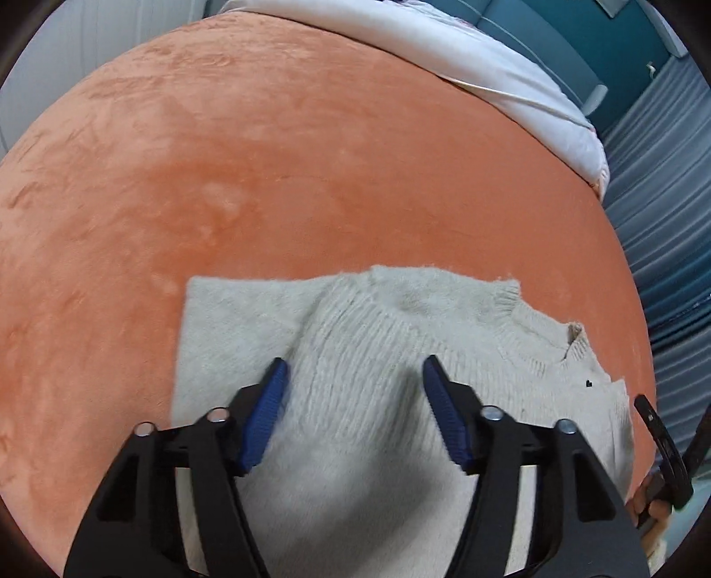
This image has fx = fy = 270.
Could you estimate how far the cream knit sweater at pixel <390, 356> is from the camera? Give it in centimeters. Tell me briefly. The camera sees the cream knit sweater at pixel <390, 356> at a depth of 13.6cm.
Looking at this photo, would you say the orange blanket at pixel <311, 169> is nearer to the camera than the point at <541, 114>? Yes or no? yes
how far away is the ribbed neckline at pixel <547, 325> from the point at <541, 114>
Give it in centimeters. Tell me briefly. The estimated distance from the ribbed neckline at pixel <547, 325> to the point at <541, 114> is 88.2cm.
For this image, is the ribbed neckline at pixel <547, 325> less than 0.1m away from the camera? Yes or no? no
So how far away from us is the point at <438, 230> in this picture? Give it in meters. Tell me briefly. The point at <438, 230> has a depth from the camera of 0.237m.
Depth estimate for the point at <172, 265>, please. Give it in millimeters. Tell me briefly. The distance between the lens and the point at <172, 265> is 139mm.
